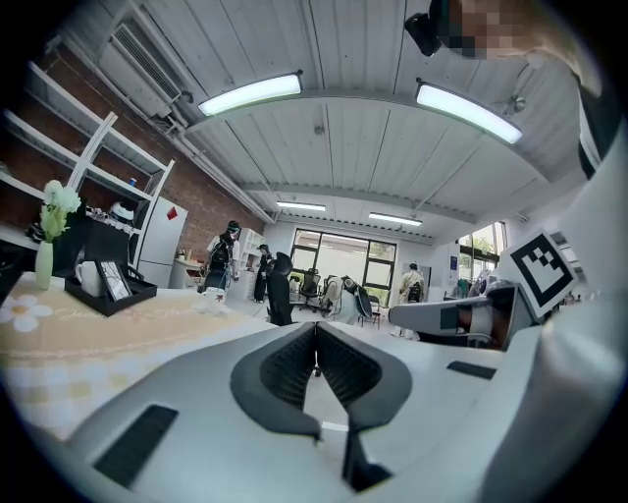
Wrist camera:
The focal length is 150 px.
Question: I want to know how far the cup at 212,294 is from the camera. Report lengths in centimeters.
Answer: It's 50.1 centimeters away.

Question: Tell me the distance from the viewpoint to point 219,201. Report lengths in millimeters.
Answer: About 2935 millimeters from the camera.

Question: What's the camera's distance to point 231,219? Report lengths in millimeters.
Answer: Looks like 3433 millimeters.

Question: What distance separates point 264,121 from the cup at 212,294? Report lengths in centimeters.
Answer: It's about 225.1 centimeters.

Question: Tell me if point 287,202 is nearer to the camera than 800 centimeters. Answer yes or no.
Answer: yes

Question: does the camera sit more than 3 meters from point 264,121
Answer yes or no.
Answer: no

